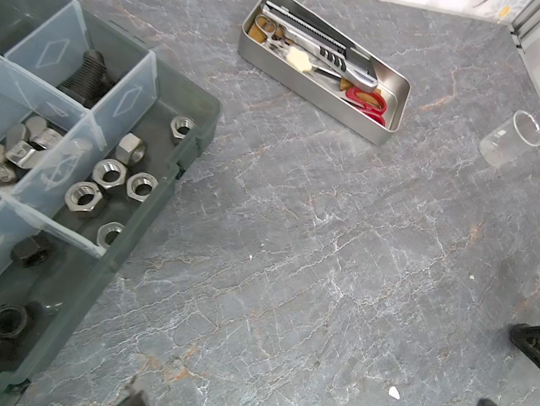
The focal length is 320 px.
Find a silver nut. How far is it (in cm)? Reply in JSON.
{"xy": [83, 195], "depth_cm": 26.2}
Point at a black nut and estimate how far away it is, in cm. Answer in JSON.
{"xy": [32, 249], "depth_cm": 22.4}
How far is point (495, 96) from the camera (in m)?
0.51
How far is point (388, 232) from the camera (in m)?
0.36
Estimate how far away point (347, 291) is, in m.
0.32
